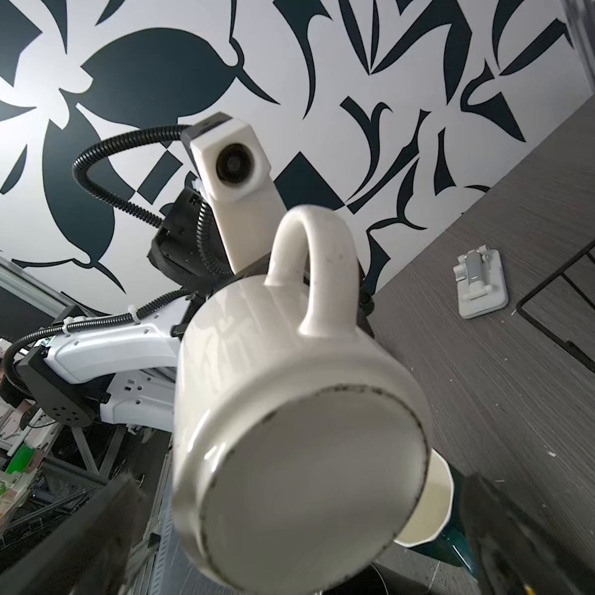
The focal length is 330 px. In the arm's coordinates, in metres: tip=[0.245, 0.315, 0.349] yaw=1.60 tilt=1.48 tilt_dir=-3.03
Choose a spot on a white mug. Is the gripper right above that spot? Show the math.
White mug: at (304, 420)
Spot straight below the gripper: (297, 490)
Gap right in the image ≈ 0.017 m
Gap up in the image ≈ 0.005 m
Image right, in the arm's axes = (cos(yaw), sin(yaw)) = (cos(1.60), sin(1.60)) = (-0.029, 1.000)
Image up, in the arm's axes = (-sin(yaw), cos(yaw)) = (-1.000, -0.029)
Move = gap right × image right + gap up × image up = 0.017 × (-0.029, 1.000) + 0.005 × (-1.000, -0.029) = (-0.005, 0.017) m
Goal = tip + move = (0.245, 0.315) + (-0.005, 0.017) = (0.240, 0.332) m
Distance to move = √((-0.005)² + 0.017²) = 0.018 m
Lined up (within 0.02 m)? 0.018 < 0.02, so yes
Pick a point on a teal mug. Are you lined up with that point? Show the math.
Teal mug: at (433, 534)
Spot straight below the gripper: (297, 490)
Gap right in the image ≈ -0.057 m (as if seen from straight overhead; perspective puts the point's pixel right of the landing spot)
Gap up in the image ≈ 0.073 m (as if seen from straight overhead; perspective puts the point's pixel below the landing spot)
Image right, in the arm's axes = (cos(yaw), sin(yaw)) = (cos(1.60), sin(1.60)) = (-0.029, 1.000)
Image up, in the arm's axes = (-sin(yaw), cos(yaw)) = (-1.000, -0.029)
Move = gap right × image right + gap up × image up = -0.057 × (-0.029, 1.000) + 0.073 × (-1.000, -0.029) = (-0.071, -0.059) m
Goal = tip + move = (0.245, 0.315) + (-0.071, -0.059) = (0.174, 0.256) m
Distance to move = √((-0.071)² + (-0.059)²) = 0.092 m
Lined up (within 0.02 m)? 0.092 ≥ 0.02, so no
